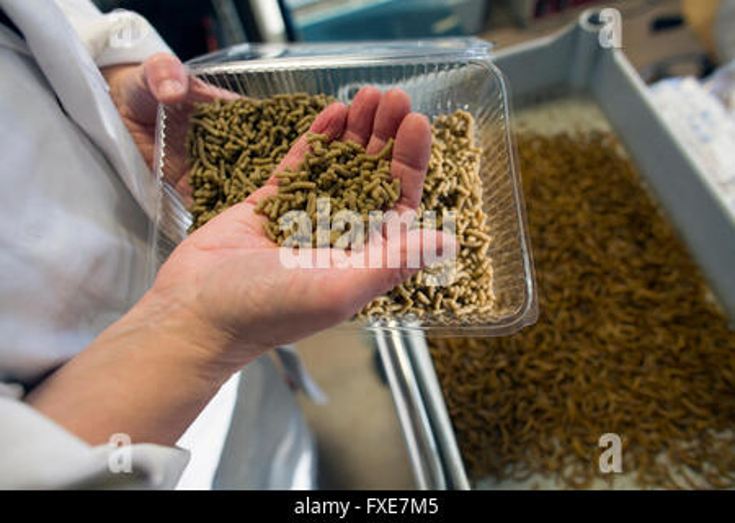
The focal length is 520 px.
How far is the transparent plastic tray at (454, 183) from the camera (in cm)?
30.2
